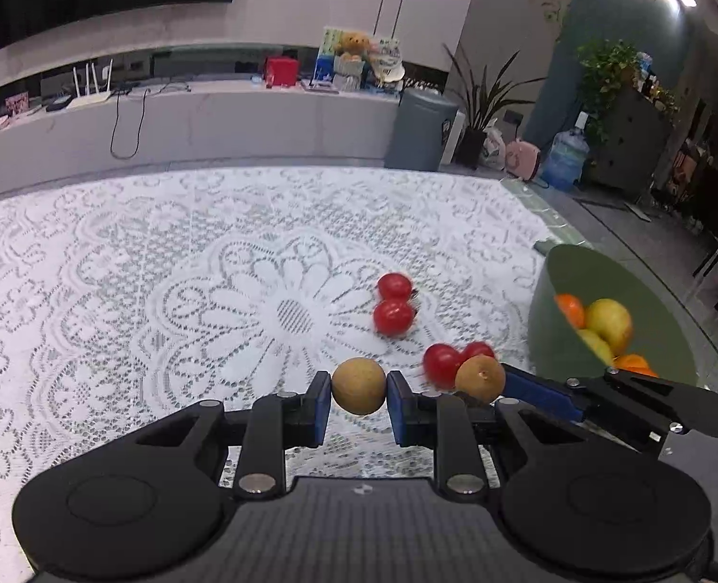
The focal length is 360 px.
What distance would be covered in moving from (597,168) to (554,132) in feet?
1.466

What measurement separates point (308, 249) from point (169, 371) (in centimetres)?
18.6

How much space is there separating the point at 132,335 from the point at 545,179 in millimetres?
2549

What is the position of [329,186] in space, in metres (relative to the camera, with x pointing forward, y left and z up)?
(0.467, 0.040, 0.143)

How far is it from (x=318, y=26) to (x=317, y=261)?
62.23 inches

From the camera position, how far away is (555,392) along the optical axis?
6.02 inches

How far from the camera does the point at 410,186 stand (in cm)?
52.2

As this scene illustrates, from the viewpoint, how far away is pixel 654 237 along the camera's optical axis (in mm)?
2119

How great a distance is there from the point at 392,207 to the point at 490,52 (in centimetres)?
191.1

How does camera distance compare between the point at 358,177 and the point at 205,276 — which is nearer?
the point at 205,276

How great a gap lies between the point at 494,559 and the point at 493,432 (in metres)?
0.057

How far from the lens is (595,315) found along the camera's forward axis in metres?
0.299

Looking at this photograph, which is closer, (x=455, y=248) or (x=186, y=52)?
(x=455, y=248)

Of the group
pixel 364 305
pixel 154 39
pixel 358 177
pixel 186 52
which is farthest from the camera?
pixel 186 52

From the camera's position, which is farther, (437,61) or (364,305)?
(437,61)

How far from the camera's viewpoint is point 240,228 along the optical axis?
0.360m

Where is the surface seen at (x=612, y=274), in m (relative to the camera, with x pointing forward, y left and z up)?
(0.323, -0.282, 0.020)

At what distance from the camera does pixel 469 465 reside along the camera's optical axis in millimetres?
65

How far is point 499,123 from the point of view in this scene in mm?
2053

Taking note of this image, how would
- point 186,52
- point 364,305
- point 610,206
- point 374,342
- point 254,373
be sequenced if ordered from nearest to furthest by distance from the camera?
point 254,373 → point 374,342 → point 364,305 → point 186,52 → point 610,206

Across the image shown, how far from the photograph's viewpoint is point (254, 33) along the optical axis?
49.45 inches

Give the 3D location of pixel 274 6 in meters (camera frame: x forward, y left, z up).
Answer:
(1.189, 0.385, 1.294)

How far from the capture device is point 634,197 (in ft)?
8.511
